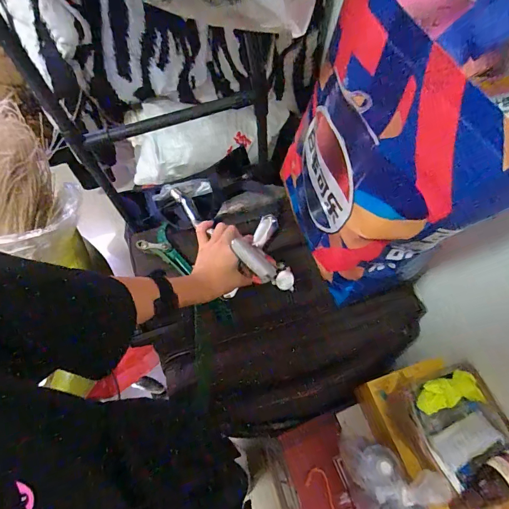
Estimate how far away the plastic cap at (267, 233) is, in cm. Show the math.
Edges: (273, 215), (257, 247)
True size ≈ 6.1 cm
Size in the image = sqrt((273 - 257)^2 + (247 - 215)^2) = 36 px
Focal length ≈ 360 px
Depth = focal length * true size / size in the image = 360 * 6.1 / 36 = 61.0 cm
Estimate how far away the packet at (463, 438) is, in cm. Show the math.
Edges: (439, 457), (493, 425)
True size ≈ 9.5 cm
Size in the image = sqrt((493 - 439)^2 + (457 - 425)^2) = 63 px
Depth = focal length * true size / size in the image = 360 * 9.5 / 63 = 54.3 cm
